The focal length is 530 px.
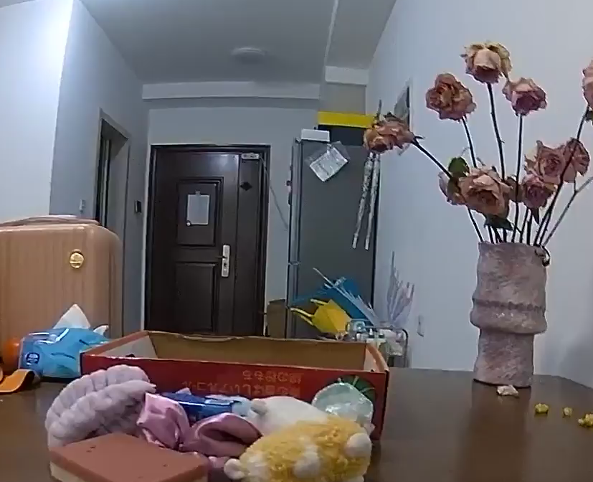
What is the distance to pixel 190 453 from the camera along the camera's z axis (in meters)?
0.36

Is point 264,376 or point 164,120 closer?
point 264,376

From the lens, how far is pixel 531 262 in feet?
2.73

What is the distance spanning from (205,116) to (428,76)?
3.36 m

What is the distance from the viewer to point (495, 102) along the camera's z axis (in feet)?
4.88

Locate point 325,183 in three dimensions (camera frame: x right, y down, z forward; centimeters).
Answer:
(19.2, -37.7, 349.8)

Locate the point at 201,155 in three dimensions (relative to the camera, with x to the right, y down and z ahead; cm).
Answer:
(-92.9, -87.7, 525.8)

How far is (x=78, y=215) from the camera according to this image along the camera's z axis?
11.433 ft

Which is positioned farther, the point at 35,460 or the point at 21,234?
the point at 21,234

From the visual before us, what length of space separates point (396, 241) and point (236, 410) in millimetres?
2514

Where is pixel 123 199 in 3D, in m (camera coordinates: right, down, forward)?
(-1.509, -0.414, 4.577)

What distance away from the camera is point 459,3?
1.81 meters

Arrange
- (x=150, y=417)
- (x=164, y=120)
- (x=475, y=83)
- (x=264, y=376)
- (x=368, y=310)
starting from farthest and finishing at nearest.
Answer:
(x=164, y=120) → (x=368, y=310) → (x=475, y=83) → (x=264, y=376) → (x=150, y=417)

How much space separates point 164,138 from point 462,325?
417.5 cm

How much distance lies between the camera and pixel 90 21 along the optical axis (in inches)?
134.95

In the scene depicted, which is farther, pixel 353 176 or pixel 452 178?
pixel 353 176

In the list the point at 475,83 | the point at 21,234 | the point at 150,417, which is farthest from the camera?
the point at 475,83

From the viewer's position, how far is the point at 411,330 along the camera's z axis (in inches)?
93.96

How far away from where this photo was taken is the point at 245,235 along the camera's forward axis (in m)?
5.21

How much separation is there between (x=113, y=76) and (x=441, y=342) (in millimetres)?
3410

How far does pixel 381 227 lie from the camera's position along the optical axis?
10.969 ft

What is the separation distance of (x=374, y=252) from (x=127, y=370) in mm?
3096
